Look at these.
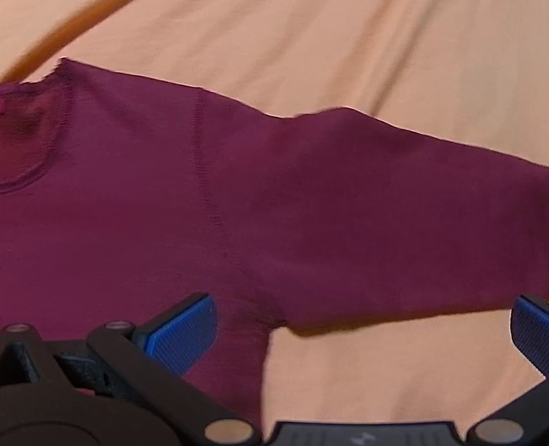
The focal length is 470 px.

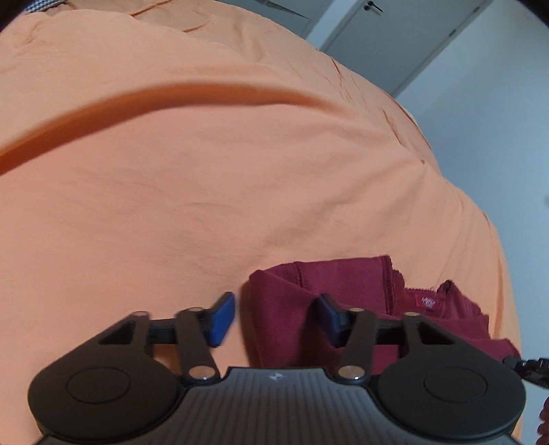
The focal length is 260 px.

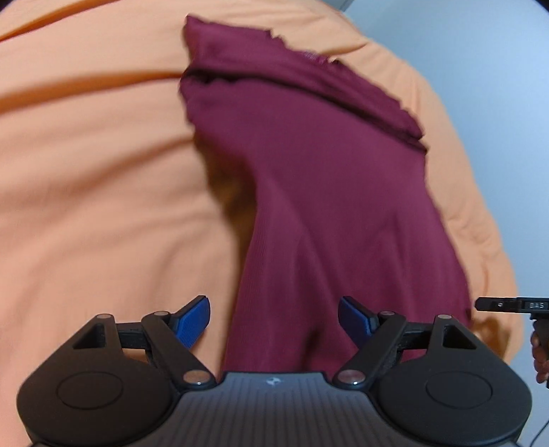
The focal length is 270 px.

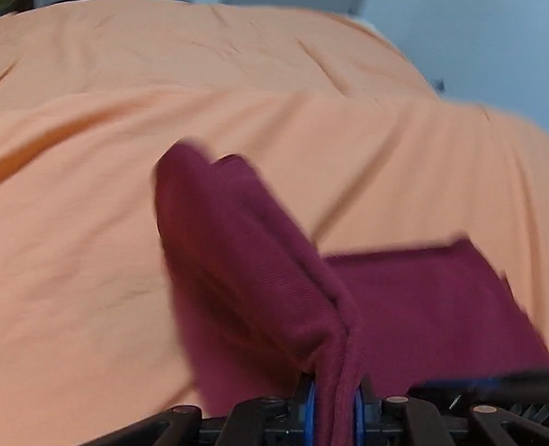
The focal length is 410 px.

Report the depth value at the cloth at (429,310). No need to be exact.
Around 303 mm
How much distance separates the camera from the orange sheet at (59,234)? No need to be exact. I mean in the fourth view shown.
Around 319 mm
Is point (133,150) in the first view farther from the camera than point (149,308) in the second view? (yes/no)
Yes
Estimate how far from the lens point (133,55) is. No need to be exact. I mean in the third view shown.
Around 237 mm
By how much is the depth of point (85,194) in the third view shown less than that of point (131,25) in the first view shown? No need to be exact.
194 mm
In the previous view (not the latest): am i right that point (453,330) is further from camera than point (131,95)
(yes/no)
No
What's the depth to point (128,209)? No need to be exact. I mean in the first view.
Around 294 mm
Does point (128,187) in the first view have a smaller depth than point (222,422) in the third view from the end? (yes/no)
No
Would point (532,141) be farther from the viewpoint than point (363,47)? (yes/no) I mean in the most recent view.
No
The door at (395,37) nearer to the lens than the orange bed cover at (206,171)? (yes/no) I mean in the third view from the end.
No
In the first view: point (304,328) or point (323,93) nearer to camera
Point (304,328)
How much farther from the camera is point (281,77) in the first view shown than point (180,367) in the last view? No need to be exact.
103 mm
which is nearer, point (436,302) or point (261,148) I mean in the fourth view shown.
Point (436,302)
